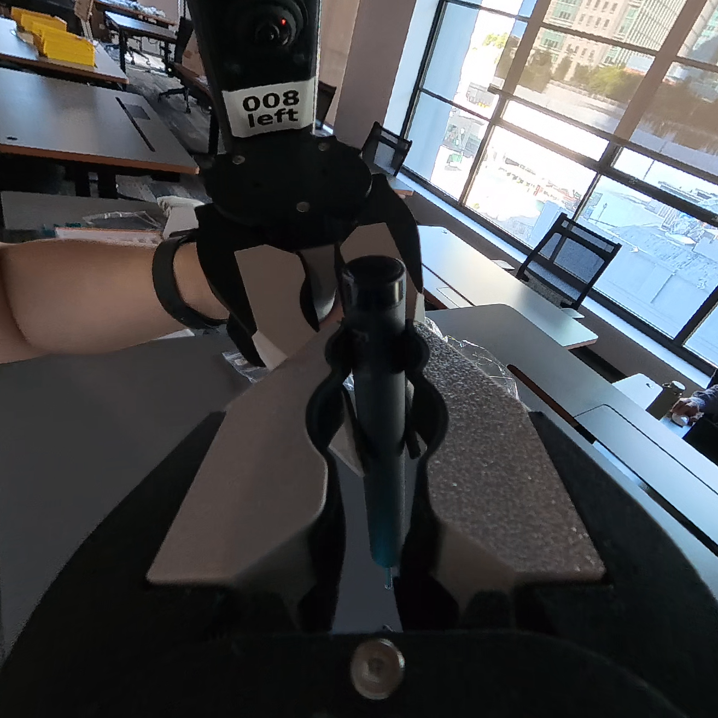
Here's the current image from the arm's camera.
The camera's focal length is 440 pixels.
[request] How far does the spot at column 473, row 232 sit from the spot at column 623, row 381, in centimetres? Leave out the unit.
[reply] 272.9
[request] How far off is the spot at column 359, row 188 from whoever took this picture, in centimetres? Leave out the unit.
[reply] 19.8
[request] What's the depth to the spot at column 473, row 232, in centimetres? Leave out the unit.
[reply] 419.6
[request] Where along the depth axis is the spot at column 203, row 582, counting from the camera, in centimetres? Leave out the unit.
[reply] 6.4
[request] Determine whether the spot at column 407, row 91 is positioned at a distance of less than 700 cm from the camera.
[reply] Yes
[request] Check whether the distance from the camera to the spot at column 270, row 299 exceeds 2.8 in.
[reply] Yes
